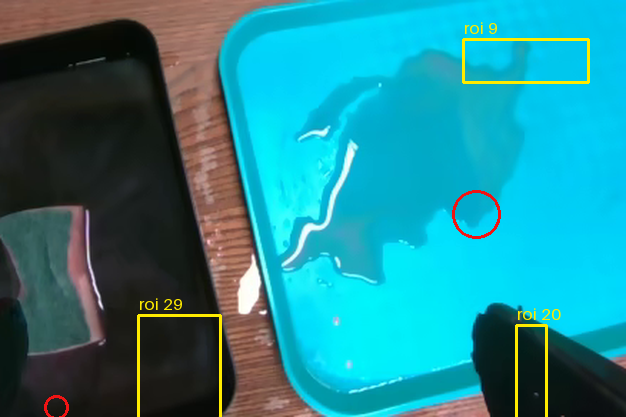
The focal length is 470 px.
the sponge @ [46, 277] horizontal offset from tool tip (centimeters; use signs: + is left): +13.1
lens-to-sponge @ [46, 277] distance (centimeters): 29.5
